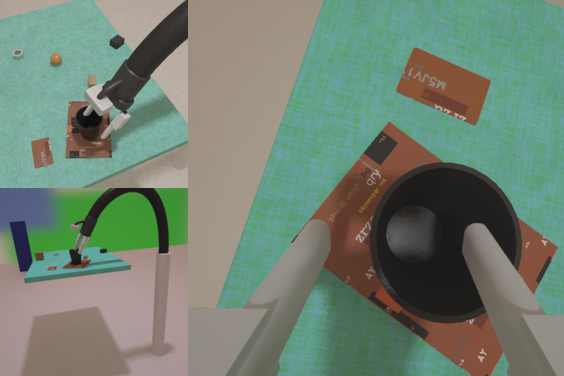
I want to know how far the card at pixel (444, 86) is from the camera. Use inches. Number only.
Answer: 9.1
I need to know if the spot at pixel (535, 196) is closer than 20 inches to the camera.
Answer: Yep.
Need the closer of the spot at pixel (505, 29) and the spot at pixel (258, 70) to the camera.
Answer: spot at pixel (505, 29)
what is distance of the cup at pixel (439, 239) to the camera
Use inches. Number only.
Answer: 7.7
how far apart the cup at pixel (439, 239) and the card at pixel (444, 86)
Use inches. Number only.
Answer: 5.9
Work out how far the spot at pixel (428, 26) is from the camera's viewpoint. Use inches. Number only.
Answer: 9.6
